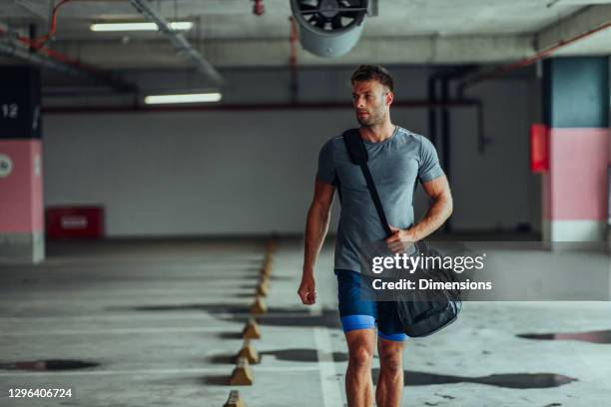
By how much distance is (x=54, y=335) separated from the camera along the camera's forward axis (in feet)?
28.4

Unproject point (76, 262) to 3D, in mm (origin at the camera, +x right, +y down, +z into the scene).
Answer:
(-4003, 1038, 16188)

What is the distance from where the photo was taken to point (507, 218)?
2231cm

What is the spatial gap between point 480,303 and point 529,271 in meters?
3.33

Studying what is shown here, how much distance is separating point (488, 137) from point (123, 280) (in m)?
11.8

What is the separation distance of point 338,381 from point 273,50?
10074 millimetres

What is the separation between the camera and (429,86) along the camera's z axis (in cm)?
2198

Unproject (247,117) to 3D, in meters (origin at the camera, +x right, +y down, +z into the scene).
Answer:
(-1.42, -2.10, 22.58)

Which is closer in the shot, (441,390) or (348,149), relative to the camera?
(348,149)

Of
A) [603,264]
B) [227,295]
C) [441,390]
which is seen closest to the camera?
[441,390]

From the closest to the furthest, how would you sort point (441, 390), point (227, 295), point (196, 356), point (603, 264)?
point (441, 390)
point (196, 356)
point (227, 295)
point (603, 264)

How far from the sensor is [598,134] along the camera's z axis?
1655cm

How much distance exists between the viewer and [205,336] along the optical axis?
8.44 metres

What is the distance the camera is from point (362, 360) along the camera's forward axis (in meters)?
4.14

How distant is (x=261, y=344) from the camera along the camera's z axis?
26.0 ft

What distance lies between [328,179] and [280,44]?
1165cm

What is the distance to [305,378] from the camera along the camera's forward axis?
21.4 ft

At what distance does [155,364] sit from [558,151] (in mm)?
11353

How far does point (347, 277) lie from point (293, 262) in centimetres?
1138

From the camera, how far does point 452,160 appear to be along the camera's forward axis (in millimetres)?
22391

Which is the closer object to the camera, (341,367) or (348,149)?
(348,149)

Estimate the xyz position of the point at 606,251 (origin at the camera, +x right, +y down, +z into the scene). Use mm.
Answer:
(5208, 838, 16031)

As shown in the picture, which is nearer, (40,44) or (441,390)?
(441,390)
